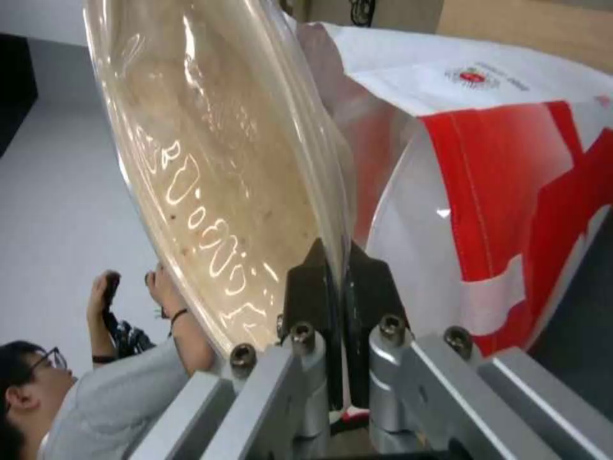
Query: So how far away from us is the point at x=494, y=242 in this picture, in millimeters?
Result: I'd say 183 mm.
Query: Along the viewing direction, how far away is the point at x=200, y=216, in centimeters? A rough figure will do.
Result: 19 cm.
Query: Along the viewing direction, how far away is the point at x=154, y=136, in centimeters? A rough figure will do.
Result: Estimated at 19 cm.
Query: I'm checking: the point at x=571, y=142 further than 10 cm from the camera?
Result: Yep
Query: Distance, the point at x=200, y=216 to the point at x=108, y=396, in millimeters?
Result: Around 644 mm, point to point.
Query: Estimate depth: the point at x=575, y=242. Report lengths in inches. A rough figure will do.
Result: Close to 9 in.
